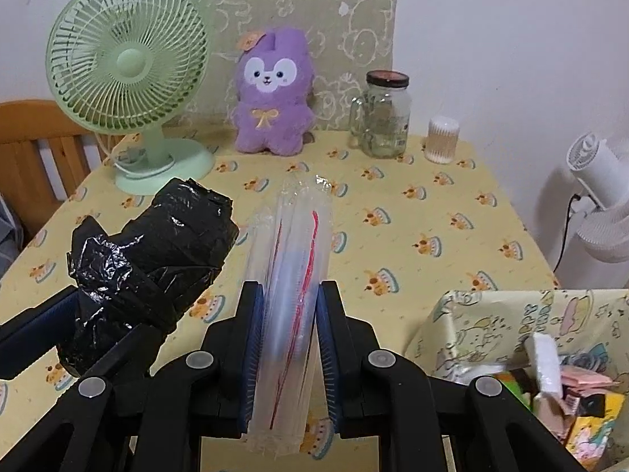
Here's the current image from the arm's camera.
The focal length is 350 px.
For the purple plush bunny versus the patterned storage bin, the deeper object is the purple plush bunny.
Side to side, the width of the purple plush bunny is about 123 mm.
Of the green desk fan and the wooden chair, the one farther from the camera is the wooden chair.
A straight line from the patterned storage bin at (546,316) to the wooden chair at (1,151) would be 1144 mm long.
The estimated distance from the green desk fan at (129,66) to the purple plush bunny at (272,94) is 252 mm.
